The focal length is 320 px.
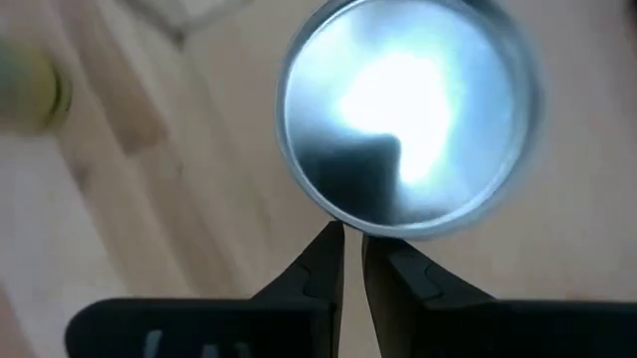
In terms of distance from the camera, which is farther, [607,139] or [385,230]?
[607,139]

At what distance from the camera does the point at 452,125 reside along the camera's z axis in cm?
9.4

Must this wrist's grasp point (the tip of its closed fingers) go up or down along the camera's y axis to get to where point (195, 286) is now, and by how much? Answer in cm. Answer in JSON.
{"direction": "down", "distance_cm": 5.8}

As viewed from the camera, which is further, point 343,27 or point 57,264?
point 57,264

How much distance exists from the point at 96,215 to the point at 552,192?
0.316 m

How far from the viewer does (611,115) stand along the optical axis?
203 millimetres

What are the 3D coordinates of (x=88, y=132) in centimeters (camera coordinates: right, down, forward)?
(-17.1, -3.6, 23.3)

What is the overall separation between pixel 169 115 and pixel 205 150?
0.036 meters

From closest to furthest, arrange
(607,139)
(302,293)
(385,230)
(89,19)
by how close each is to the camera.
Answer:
(302,293) < (385,230) < (607,139) < (89,19)

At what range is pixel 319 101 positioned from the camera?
0.307 ft

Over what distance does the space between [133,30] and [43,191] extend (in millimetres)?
137

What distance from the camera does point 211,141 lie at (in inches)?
8.92

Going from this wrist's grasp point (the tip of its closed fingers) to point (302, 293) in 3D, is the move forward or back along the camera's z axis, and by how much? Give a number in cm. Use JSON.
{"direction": "back", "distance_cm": 4.9}

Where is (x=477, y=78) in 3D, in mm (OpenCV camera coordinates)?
(45, -30, 94)

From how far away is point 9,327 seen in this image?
243mm

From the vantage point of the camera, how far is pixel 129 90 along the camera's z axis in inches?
9.04

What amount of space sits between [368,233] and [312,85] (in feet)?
0.148

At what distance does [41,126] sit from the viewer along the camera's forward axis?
0.737 feet

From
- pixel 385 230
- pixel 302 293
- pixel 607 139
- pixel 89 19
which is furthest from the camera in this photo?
pixel 89 19

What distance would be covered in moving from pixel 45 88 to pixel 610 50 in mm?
372

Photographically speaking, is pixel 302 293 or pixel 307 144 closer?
pixel 302 293

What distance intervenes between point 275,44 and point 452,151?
168mm

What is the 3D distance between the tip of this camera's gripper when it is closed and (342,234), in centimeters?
1.6

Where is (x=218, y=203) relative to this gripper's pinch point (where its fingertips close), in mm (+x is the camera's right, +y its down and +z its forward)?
(-84, -3, 119)

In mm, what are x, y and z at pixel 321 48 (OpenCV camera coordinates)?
(0, -39, 94)

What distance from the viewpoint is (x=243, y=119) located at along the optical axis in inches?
8.83

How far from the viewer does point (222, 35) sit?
0.223m
